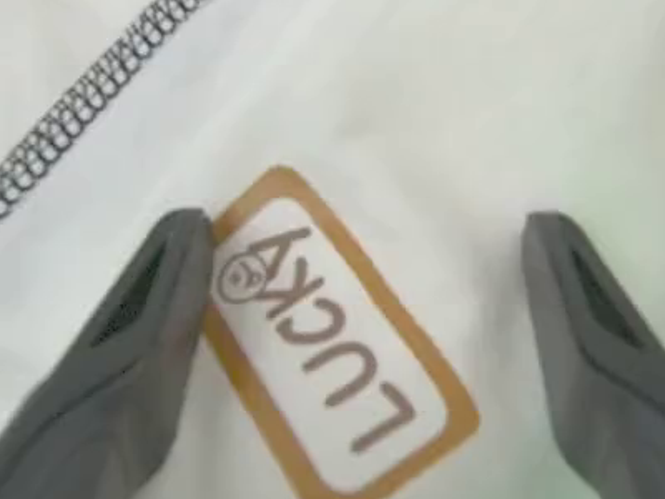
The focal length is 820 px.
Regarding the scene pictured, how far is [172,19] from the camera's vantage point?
5.06 inches

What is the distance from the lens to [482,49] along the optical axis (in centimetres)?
11.4

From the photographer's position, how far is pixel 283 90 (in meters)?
0.113

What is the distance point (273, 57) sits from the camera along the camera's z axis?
0.375 feet

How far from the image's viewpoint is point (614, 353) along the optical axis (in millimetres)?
84

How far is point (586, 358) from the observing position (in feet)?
0.277

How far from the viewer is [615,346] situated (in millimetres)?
85
